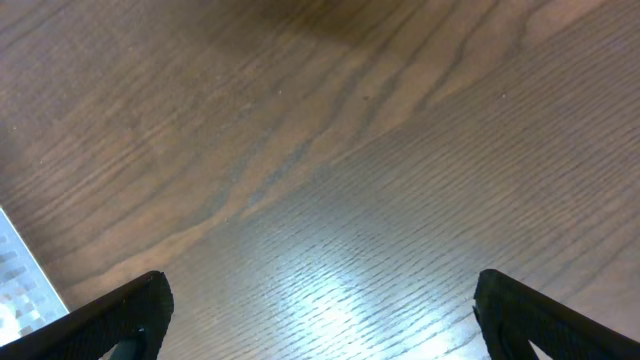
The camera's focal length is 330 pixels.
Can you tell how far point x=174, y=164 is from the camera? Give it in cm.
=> about 23.6 cm
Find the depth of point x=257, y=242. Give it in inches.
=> about 9.4 in
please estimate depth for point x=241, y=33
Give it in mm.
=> about 217 mm
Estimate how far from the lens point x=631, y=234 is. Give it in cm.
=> about 21.5 cm
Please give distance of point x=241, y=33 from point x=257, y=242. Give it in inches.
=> about 5.8 in
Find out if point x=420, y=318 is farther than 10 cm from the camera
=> yes
